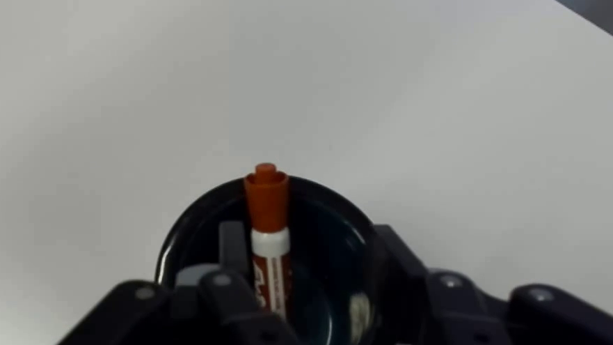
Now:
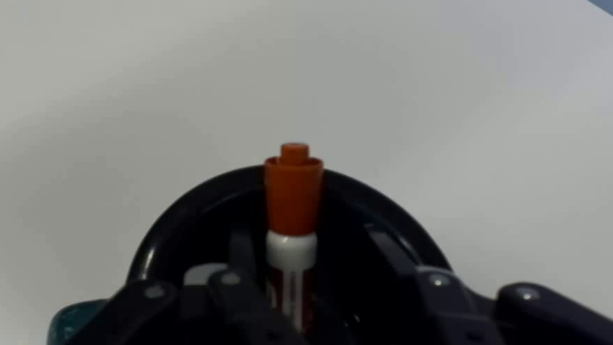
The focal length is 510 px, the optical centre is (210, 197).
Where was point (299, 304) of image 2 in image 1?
[280, 280]
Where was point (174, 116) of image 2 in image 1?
[157, 117]
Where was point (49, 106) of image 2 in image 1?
[46, 121]
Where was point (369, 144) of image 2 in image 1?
[324, 122]
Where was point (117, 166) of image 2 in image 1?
[116, 168]
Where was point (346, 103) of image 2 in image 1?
[302, 87]
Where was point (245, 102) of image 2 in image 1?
[217, 97]
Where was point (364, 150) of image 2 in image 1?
[321, 128]
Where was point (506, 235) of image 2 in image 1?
[438, 187]
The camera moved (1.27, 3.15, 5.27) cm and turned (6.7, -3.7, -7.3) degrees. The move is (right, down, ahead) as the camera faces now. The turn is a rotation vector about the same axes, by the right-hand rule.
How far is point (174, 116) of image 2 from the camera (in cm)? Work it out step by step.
Same point in image 1: (157, 117)
Lens distortion: small
Without the rotation = (157, 117) rotated by (-6.7, 3.7, 7.3) degrees = (197, 173)
Parallax in y = 173 - 116 = 57 px
Pixels from centre = 173 - 197 = -24 px
Depth = (focal length · move down - pixels from centre · move ahead) / parallax = (510 · 3.15 - (-24) · 5.27) / 57 = (1606.5 - (-126.48)) / 57 = 1732.98 / 57 = 30.4 cm
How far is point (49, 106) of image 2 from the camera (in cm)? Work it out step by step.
Same point in image 1: (46, 121)
Lens distortion: small
Without the rotation = (46, 121) rotated by (-6.7, 3.7, 7.3) degrees = (90, 164)
Parallax in y = 164 - 106 = 58 px
Pixels from centre = 164 - 197 = -33 px
Depth = (focal length · move down - pixels from centre · move ahead) / parallax = (510 · 3.15 - (-33) · 5.27) / 58 = (1606.5 - (-173.91)) / 58 = 1780.41 / 58 = 30.7 cm
